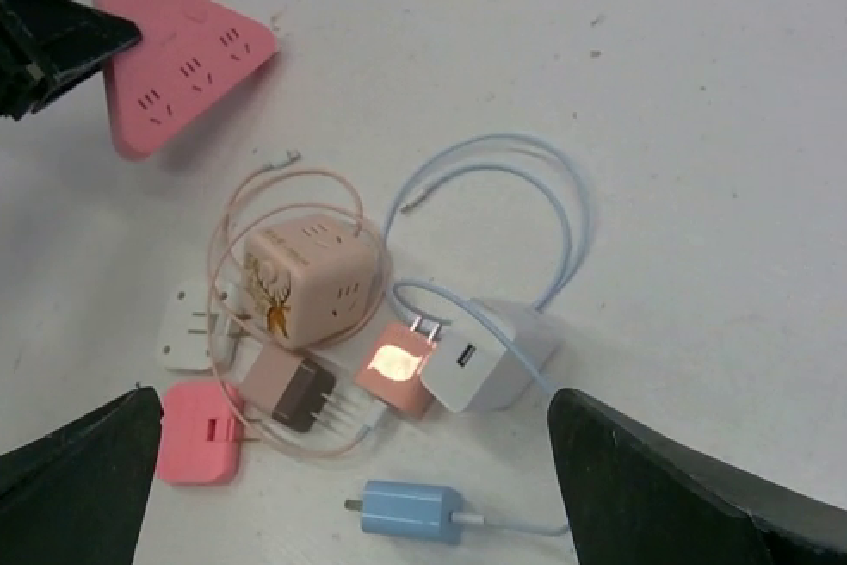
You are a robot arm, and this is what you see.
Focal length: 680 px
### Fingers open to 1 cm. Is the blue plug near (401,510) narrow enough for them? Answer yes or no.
No

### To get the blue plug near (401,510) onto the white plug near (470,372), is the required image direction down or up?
Up

